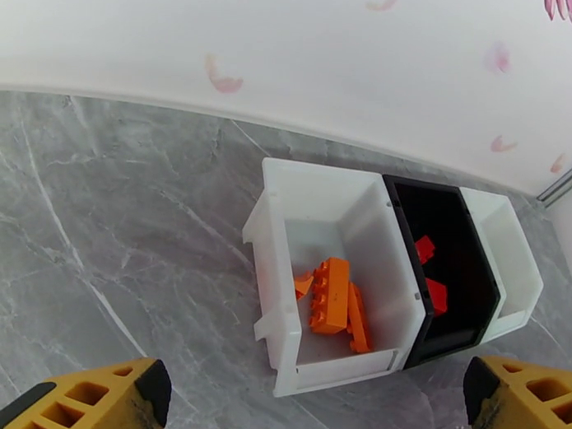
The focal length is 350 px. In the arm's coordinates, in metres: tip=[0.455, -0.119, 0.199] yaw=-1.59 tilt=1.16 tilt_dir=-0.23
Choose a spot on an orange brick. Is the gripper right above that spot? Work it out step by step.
Orange brick: pixel (327, 319)
Going straight down, the gripper lands at: (215, 403)
Error right in the image ≈ 0.081 m
Error up in the image ≈ 0.077 m
Image right, in the arm's axes = (cos(yaw), sin(yaw)) = (cos(-1.59), sin(-1.59)) = (-0.019, -1.000)
Image up, in the arm's axes = (-sin(yaw), cos(yaw)) = (1.000, -0.019)
Move = error right * image right + error up * image up = 0.081 * (-0.019, -1.000) + 0.077 * (1.000, -0.019) = (0.075, -0.082) m
Target = tip + move = (0.455, -0.119) + (0.075, -0.082) = (0.530, -0.201) m
Length of the move = sqrt(0.075^2 + (-0.082)^2) = 0.111 m
Lined up (within 0.02 m)? 0.111 >= 0.02, so no
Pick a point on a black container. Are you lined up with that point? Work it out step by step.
Black container: pixel (430, 210)
Going straight down, the gripper lands at: (215, 403)
Error right in the image ≈ 0.214 m
Error up in the image ≈ 0.221 m
Image right, in the arm's axes = (cos(yaw), sin(yaw)) = (cos(-1.59), sin(-1.59)) = (-0.019, -1.000)
Image up, in the arm's axes = (-sin(yaw), cos(yaw)) = (1.000, -0.019)
Move = error right * image right + error up * image up = 0.214 * (-0.019, -1.000) + 0.221 * (1.000, -0.019) = (0.217, -0.218) m
Target = tip + move = (0.455, -0.119) + (0.217, -0.218) = (0.672, -0.337) m
Length of the move = sqrt(0.217^2 + (-0.218)^2) = 0.308 m
Lined up (within 0.02 m)? 0.308 >= 0.02, so no
